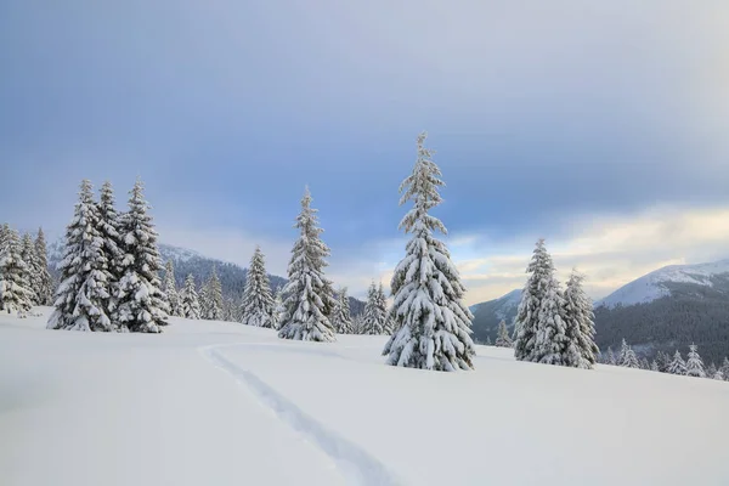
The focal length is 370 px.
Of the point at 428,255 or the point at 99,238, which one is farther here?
the point at 99,238

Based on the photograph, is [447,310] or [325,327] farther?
[325,327]

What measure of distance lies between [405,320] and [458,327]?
7.57ft

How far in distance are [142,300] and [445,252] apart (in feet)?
73.7

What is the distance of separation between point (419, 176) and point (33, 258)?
201 ft

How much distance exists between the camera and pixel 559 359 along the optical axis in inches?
1112

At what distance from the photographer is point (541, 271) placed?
30484 millimetres

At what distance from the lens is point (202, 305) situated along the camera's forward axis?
69.8 metres

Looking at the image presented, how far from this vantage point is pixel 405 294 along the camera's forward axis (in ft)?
53.5

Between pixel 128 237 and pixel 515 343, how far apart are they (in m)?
31.9

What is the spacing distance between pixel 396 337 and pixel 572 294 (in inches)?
808

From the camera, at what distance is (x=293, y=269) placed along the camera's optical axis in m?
30.0

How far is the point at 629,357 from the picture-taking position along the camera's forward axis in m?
64.5

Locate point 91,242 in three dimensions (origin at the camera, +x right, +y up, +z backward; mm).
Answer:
(-19164, 43, -25719)

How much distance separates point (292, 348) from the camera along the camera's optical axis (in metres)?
20.0

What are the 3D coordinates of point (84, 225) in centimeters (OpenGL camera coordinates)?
(-1976, 124, -2583)

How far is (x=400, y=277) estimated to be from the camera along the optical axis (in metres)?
16.7

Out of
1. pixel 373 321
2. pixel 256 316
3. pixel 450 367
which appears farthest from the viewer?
pixel 373 321

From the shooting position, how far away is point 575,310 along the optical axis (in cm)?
2912

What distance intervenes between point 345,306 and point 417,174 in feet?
162

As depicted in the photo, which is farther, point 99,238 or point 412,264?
point 99,238

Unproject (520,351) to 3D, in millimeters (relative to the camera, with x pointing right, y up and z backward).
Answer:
(13102, -9125, -30719)

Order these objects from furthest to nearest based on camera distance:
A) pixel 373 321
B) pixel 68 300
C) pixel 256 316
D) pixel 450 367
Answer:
pixel 373 321 > pixel 256 316 > pixel 68 300 > pixel 450 367
